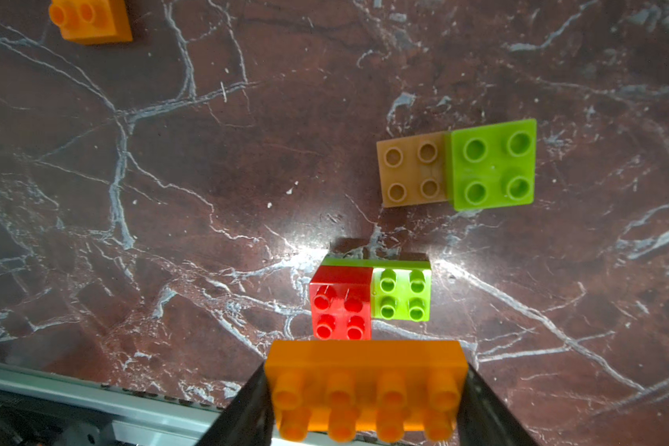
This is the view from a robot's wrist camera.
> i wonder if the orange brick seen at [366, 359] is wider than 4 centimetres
No.
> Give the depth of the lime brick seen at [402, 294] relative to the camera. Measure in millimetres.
Around 150 millimetres.
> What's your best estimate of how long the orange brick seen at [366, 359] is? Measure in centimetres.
Around 5.8 centimetres.
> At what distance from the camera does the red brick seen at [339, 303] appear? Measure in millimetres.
Around 138 millimetres.
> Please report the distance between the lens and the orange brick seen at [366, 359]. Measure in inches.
Around 3.3 inches.
